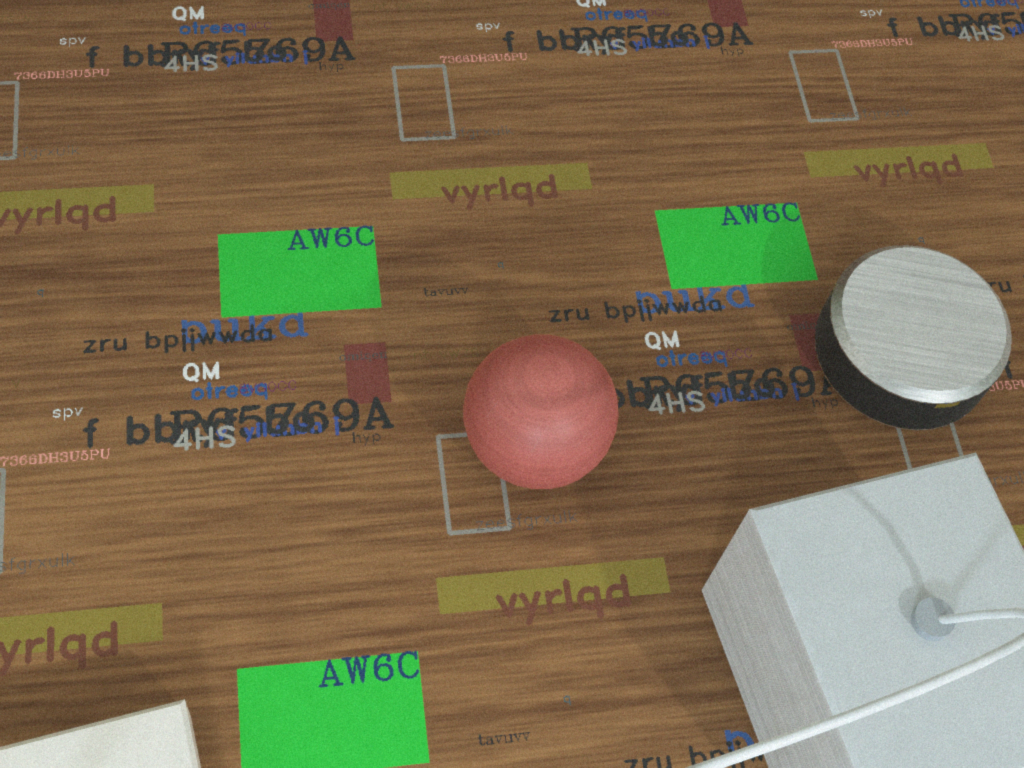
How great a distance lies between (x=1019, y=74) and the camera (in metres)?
0.788

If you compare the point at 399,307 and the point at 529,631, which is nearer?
the point at 529,631

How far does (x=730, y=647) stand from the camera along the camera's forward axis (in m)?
0.603

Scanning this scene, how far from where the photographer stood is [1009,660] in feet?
1.725

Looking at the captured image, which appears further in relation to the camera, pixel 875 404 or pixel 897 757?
pixel 875 404

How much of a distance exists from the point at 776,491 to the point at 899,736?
16.3 cm

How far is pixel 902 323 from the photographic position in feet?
2.165

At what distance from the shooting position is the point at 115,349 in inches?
25.78

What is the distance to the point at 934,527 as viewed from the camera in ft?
1.801

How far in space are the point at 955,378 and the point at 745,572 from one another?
0.155 metres

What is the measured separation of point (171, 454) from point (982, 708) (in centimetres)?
34.8

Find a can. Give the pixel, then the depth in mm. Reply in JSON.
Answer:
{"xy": [912, 337], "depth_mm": 657}

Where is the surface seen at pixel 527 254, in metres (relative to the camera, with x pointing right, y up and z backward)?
(0.008, 0.063, -0.701)

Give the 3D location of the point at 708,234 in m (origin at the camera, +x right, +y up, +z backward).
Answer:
(0.098, 0.074, -0.717)

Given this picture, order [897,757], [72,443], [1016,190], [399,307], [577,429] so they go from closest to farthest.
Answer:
[897,757] < [577,429] < [72,443] < [399,307] < [1016,190]

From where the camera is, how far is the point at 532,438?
0.591 meters

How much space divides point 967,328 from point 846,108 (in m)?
0.161

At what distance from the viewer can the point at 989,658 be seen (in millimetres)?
436
